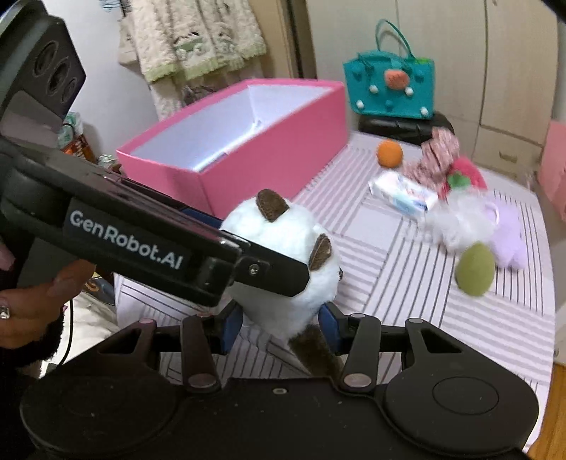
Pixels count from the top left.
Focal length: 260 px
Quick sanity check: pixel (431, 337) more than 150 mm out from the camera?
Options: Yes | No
No
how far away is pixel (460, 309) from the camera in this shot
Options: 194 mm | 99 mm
194 mm
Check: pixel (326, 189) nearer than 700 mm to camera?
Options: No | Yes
Yes
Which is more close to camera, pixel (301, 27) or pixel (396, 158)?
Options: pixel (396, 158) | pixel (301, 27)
pixel (396, 158)
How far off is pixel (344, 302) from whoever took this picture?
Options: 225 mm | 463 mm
225 mm
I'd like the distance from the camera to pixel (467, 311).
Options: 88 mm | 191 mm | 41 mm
191 mm
